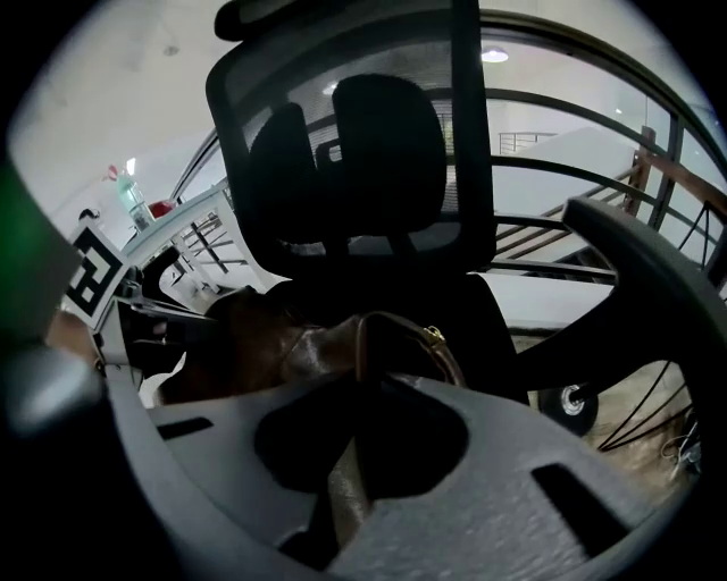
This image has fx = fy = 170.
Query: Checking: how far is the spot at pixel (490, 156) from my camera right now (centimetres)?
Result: about 14.7 cm
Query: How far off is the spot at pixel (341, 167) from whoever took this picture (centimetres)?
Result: about 21.2 cm
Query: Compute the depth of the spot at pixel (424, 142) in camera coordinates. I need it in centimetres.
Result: about 16.8 cm
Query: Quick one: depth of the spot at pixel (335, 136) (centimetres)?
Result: about 19.0 cm
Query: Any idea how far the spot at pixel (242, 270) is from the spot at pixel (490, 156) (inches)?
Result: about 67.3 in
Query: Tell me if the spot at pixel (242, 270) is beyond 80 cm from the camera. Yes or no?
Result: yes
